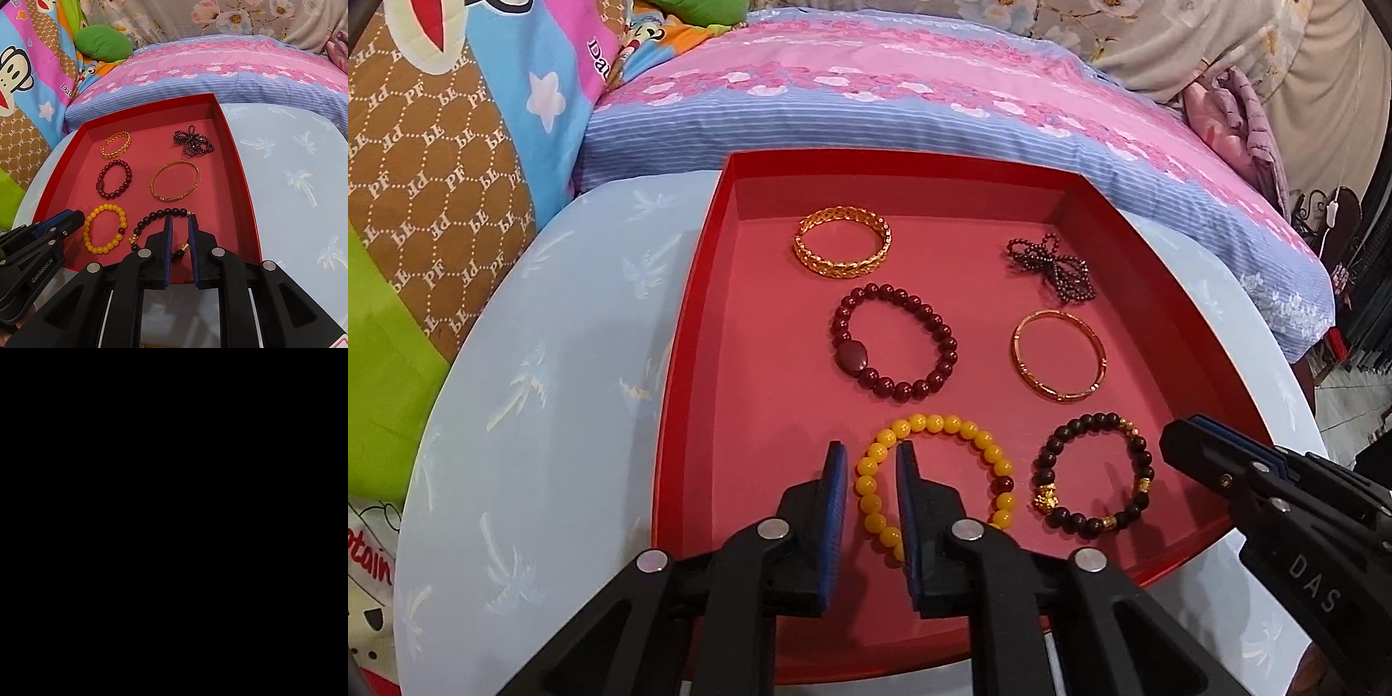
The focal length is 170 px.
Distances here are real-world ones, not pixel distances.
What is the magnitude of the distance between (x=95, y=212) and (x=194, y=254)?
0.507 feet

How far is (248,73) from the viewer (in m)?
0.300

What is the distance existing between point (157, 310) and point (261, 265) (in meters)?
0.107

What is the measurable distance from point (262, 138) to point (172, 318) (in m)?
0.241

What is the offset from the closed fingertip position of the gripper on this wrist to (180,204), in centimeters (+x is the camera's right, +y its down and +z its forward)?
(0.1, -0.9, 4.7)

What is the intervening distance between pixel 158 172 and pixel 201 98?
0.132 meters

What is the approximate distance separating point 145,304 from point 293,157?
239 millimetres

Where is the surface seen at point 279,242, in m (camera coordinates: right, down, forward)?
(0.098, 0.064, 0.122)

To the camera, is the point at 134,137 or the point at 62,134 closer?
the point at 134,137

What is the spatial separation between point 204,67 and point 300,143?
31.4 centimetres

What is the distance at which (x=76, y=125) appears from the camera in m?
0.428

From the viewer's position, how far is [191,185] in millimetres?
188

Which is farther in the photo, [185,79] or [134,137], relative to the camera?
[185,79]

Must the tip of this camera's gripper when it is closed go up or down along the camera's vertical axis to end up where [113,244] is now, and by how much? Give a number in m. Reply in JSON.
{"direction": "down", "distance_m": 0.031}

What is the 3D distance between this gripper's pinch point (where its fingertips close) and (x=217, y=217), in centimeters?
4.7

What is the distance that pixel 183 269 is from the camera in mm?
130

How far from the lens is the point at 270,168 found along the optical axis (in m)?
0.175

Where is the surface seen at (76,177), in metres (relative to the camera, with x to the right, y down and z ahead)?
(-0.163, 0.003, 0.243)

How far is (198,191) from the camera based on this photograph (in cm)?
18.0

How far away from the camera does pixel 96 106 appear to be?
1.235 ft

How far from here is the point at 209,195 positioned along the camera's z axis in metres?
0.174

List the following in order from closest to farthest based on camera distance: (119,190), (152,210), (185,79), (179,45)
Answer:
(152,210) < (119,190) < (185,79) < (179,45)

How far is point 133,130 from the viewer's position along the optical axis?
281mm

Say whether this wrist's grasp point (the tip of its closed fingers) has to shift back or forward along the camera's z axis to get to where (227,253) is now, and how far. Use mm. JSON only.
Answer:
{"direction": "back", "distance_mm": 55}

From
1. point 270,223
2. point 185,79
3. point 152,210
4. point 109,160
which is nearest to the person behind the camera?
point 270,223

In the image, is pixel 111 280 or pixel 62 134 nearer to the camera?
pixel 111 280

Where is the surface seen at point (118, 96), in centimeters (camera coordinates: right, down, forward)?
(-13.6, -19.0, 35.7)
